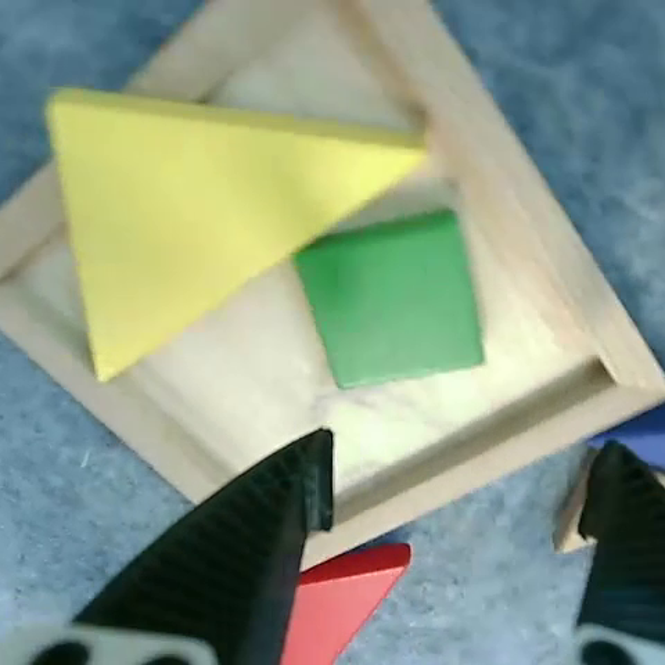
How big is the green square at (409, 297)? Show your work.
Physical size ≈ 3.4 cm
Edge pixels: (316, 319), (471, 284)
Apparent size = √((471 − 316)² + (319 − 284)²) = 159 px
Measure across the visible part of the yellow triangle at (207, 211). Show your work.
Physical size ≈ 6.8 cm
Edge pixels: (71, 237), (407, 174)
Apparent size = √((407 − 71)² + (237 − 174)²) = 342 px
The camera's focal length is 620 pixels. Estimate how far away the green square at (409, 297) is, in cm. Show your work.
Depth = focal length × physical size ÷ apparent size = 620 × 3.4 ÷ 159 = 13.3 cm
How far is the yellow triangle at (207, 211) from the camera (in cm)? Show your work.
Depth = focal length × physical size ÷ apparent size = 620 × 6.8 ÷ 342 = 12.3 cm
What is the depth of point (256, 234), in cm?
12.6
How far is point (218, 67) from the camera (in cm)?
11.6
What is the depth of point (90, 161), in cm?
11.4
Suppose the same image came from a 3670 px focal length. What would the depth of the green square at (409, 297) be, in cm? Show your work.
Depth = focal length × physical size ÷ apparent size = 3670 × 3.4 ÷ 159 = 78.5 cm
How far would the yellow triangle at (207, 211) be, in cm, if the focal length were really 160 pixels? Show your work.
Depth = focal length × physical size ÷ apparent size = 160 × 6.8 ÷ 342 = 3.2 cm
